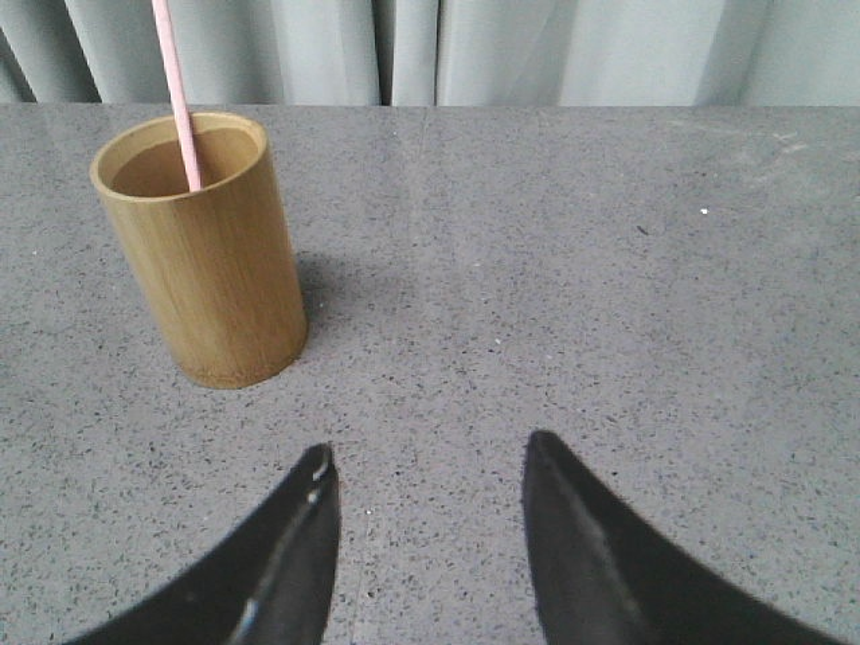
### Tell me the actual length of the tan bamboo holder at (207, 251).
approximately 14.6 cm

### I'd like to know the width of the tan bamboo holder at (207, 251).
approximately 7.7 cm

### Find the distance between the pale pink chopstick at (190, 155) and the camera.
approximately 33.3 cm

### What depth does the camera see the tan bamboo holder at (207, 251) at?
approximately 30.5 cm

